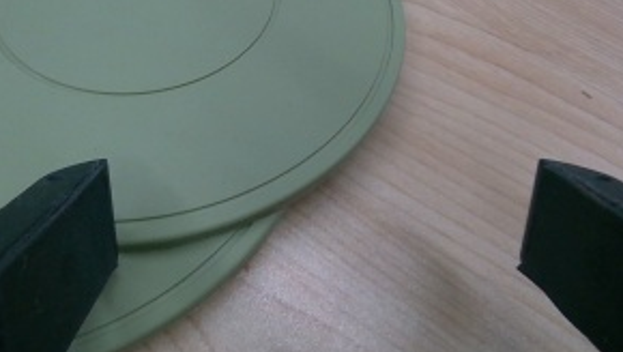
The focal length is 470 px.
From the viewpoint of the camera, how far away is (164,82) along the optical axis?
0.12 metres

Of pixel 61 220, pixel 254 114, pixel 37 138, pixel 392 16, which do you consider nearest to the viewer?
pixel 61 220

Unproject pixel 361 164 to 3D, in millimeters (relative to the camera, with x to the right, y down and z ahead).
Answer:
(14, -3, 133)

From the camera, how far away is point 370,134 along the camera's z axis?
138mm

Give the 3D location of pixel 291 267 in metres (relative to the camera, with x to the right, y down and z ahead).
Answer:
(-0.005, 0.022, 0.117)

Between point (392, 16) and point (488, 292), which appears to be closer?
point (488, 292)

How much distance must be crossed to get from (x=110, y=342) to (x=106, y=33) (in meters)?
0.08

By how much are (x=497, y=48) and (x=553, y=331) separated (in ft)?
0.30

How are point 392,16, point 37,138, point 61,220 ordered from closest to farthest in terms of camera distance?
point 61,220
point 37,138
point 392,16

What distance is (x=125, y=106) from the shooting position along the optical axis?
118mm

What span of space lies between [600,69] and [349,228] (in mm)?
110

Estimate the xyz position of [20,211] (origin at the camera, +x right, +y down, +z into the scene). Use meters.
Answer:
(-0.043, 0.005, 0.066)

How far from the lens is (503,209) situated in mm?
133

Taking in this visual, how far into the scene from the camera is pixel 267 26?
0.14 m

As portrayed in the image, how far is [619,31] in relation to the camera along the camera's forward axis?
175mm

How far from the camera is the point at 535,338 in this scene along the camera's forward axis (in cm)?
11.7

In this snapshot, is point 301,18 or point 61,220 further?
point 301,18

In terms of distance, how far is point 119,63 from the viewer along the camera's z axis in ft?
0.40

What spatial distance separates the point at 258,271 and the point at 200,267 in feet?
0.05

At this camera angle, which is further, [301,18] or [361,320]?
[301,18]

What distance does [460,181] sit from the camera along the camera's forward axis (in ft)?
0.44

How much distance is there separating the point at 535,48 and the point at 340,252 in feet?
0.35
